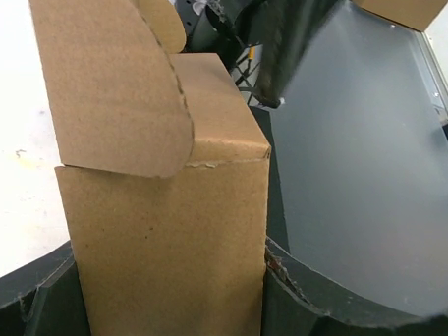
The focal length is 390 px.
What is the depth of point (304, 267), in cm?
9.9
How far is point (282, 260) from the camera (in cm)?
10.4
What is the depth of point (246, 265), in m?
0.104
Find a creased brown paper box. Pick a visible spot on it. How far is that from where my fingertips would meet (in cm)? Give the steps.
Where the fingertips would meet: at (177, 234), depth ≈ 14.9 cm
Creased brown paper box: at (165, 148), depth ≈ 8.2 cm
Forward = object depth − fingertip depth = 8.2 − 14.9 = -6.7 cm
Right of the fingertips ≈ 0.0 cm
Down from the fingertips ≈ -2.6 cm
Total distance = √(forward² + right² + down²) = √((-6.7)² + 0.0² + (-2.6)²) = 7.2 cm
